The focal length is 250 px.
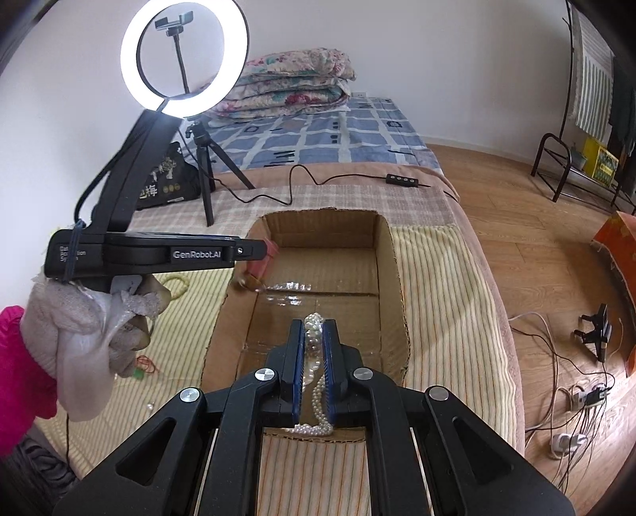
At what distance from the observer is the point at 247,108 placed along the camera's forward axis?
922mm

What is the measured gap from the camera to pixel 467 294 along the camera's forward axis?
10.56 inches

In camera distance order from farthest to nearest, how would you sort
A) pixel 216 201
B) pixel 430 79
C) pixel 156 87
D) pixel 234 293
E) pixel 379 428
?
1. pixel 430 79
2. pixel 216 201
3. pixel 156 87
4. pixel 234 293
5. pixel 379 428

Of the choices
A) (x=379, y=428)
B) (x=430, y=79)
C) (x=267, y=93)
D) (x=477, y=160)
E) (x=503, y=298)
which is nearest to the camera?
(x=379, y=428)

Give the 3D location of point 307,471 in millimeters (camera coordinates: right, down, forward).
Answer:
(-5, 193, 166)

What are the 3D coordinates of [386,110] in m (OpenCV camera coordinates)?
(0.343, -0.719, 0.946)

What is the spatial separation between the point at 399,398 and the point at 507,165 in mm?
1855

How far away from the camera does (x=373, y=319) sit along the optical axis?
0.266 meters

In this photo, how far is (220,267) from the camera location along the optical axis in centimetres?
14.3

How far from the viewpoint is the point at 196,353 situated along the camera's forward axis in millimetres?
260

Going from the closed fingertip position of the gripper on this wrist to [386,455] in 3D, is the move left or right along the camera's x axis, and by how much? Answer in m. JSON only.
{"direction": "right", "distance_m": 0.016}

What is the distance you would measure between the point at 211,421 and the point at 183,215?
1.640ft

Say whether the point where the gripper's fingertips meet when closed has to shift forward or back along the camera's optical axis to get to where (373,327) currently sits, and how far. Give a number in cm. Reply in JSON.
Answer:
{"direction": "forward", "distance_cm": 13.0}

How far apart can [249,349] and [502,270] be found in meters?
0.839

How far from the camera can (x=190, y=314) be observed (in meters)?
0.298

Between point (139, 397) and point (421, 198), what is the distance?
0.549 m

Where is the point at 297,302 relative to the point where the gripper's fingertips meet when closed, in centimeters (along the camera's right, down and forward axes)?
(-1.9, 0.9, 16.1)

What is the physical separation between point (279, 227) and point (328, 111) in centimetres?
88.2

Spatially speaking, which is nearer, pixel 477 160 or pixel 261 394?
pixel 261 394

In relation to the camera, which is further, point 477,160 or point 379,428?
point 477,160

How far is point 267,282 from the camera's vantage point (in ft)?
1.036

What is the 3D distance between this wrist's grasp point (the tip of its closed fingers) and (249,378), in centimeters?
6.0

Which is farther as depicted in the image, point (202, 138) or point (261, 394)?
point (202, 138)

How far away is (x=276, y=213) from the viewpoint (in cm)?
31.7

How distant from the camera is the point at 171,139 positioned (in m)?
0.113

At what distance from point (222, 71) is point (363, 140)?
1.670 ft

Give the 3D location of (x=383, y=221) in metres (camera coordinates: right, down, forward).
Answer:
(0.086, -0.052, 0.287)
